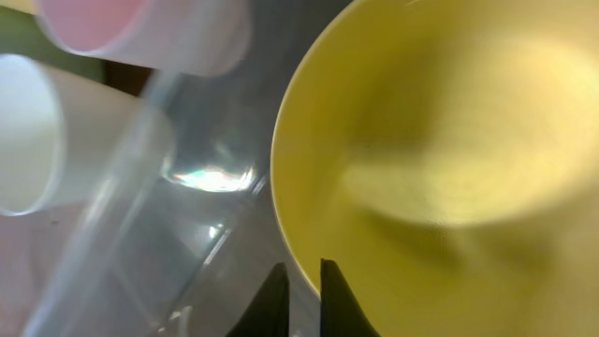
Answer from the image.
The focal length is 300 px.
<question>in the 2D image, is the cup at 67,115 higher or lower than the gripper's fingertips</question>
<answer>The cup at 67,115 is higher in the 2D image.</answer>
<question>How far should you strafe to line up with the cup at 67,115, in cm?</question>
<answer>Approximately 10.6 cm to the left.</answer>
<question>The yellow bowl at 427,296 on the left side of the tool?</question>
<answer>no</answer>
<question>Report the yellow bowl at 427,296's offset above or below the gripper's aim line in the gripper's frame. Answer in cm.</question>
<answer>Move the gripper 2.4 cm down.</answer>
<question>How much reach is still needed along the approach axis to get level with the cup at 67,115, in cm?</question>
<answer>Approximately 6.4 cm.</answer>
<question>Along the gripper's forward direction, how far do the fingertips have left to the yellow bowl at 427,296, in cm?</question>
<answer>I'd say 1.5 cm.</answer>
